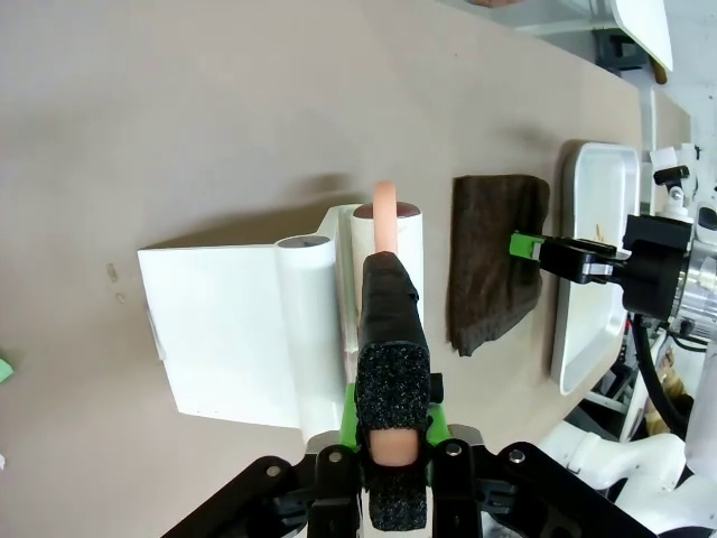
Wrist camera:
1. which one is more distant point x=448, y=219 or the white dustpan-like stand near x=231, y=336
I think point x=448, y=219.
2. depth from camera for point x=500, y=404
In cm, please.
Estimated at 46.6 cm.
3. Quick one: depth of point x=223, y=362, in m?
The depth is 0.205 m.
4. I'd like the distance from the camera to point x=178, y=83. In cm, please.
Approximately 19.0 cm.
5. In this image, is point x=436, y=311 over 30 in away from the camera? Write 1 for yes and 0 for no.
0
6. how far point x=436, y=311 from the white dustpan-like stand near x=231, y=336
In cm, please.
Estimated: 20.3 cm.
